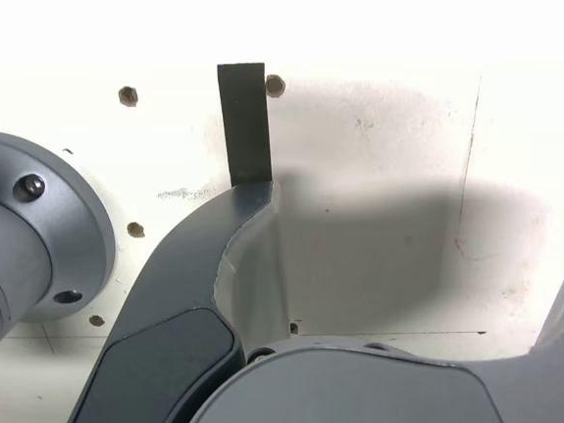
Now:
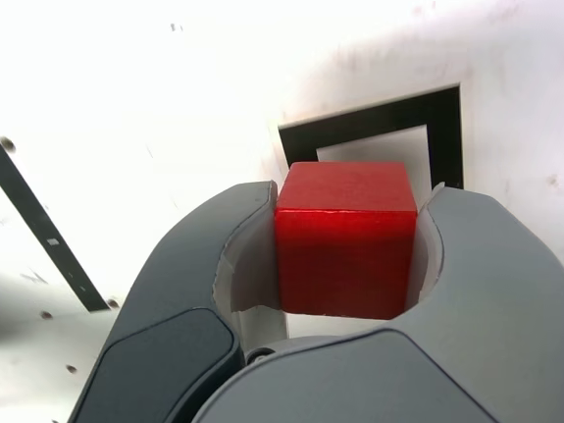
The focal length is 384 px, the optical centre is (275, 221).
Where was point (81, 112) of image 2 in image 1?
[415, 65]
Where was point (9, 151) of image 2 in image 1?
[271, 95]
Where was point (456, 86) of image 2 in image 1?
out of view
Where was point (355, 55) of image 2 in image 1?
out of view
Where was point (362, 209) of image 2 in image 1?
moved
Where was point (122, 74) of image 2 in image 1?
[503, 27]
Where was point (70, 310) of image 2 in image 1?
hidden
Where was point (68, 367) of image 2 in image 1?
hidden
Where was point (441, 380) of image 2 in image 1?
on the gripper
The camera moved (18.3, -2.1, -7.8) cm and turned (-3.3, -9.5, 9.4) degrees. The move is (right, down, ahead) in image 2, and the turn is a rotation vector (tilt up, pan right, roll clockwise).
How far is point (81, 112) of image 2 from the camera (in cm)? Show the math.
Same point in image 1: (415, 65)
Lens distortion: small
With the camera's turn undone = (415, 65) rotated by (3.3, 9.5, -9.4) degrees = (464, -3)
Parallax in x = 464 - 81 = 383 px
Pixels from centre = 464 - 275 = 189 px
Depth = (focal length * move right - pixels from centre * move ahead) / parallax = (384 * 18.3 - 189 * (-7.8)) / 383 = (7027.2 - (-1474.2)) / 383 = 8501.4 / 383 = 22.2 cm
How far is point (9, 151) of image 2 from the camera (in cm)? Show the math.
Same point in image 1: (271, 95)
Lens distortion: small
With the camera's turn undone = (271, 95) rotated by (3.3, 9.5, -9.4) degrees = (312, 66)
Parallax in x = 312 - 9 = 303 px
Pixels from centre = 312 - 275 = 37 px
Depth = (focal length * move right - pixels from centre * move ahead) / parallax = (384 * 18.3 - 37 * (-7.8)) / 303 = (7027.2 - (-288.6)) / 303 = 7315.8 / 303 = 24.1 cm
